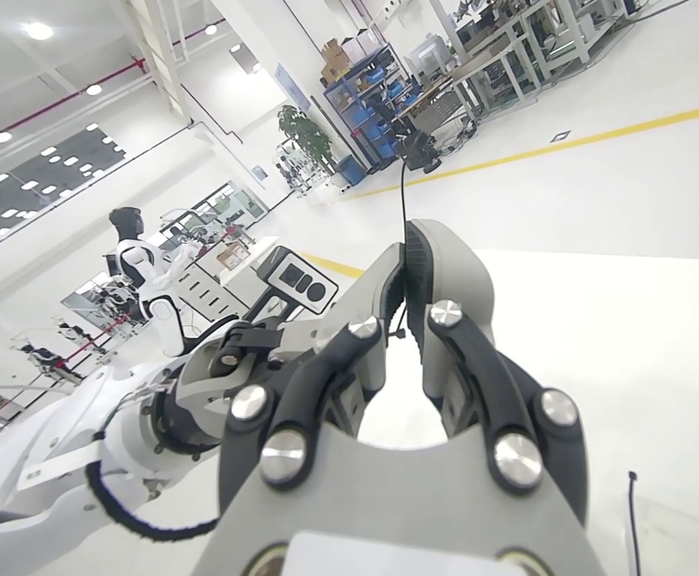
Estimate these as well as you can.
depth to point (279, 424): 7.3 centimetres
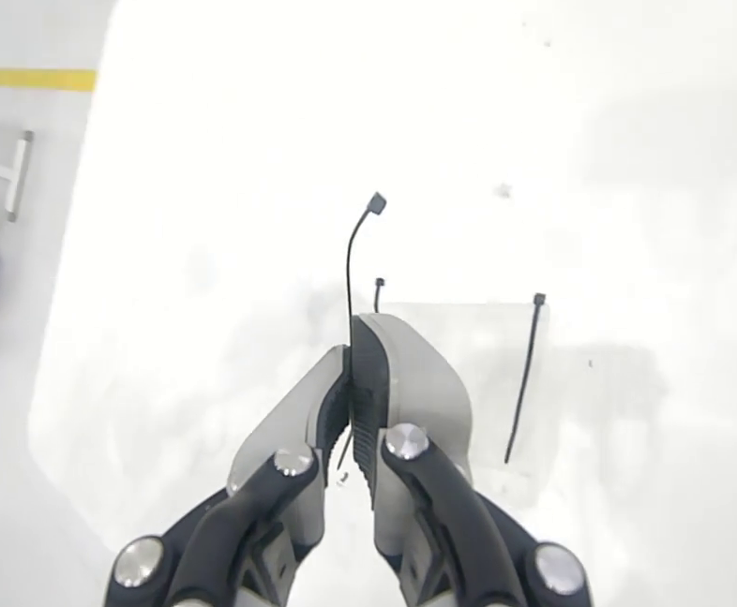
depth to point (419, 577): 7.6 centimetres
